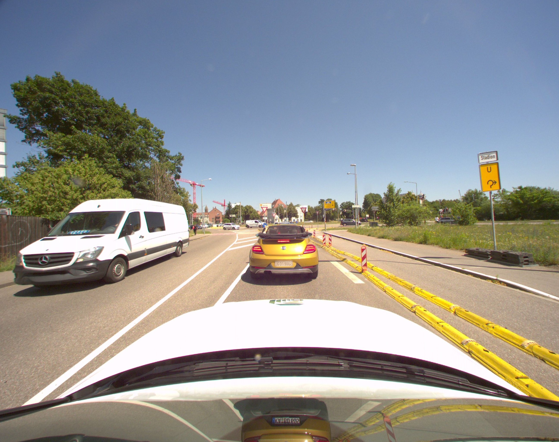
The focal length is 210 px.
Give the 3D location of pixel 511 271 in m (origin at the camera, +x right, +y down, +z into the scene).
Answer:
(5.91, 1.33, 5.41)

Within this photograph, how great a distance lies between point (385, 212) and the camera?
91.3 feet

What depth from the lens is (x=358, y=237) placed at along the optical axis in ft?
54.8

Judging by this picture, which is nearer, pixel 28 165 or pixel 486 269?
pixel 486 269

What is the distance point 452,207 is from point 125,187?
40662 millimetres

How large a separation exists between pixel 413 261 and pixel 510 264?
2.45 m

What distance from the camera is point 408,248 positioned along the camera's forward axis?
10.0 metres

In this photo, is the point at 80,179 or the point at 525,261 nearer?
the point at 525,261

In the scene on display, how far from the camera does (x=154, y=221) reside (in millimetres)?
8120

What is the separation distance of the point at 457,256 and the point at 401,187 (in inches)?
883

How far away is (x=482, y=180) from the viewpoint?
6.84 metres

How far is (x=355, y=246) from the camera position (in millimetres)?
12293

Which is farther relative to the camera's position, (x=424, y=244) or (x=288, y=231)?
(x=424, y=244)

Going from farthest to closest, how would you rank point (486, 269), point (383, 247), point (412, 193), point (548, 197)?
point (412, 193) → point (548, 197) → point (383, 247) → point (486, 269)

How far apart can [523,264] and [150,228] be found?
1191cm

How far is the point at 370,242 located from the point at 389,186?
18.0m

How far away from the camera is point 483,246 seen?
8.46 metres

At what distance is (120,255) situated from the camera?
19.9 feet

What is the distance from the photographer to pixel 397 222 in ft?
89.6

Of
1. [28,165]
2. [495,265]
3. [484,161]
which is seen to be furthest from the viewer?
[28,165]

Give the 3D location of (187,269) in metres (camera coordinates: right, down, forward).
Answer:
(-3.29, 1.68, 7.19)

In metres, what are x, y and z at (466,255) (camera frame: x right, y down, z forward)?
(6.69, 1.30, 7.65)

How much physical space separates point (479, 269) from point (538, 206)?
65.9 metres
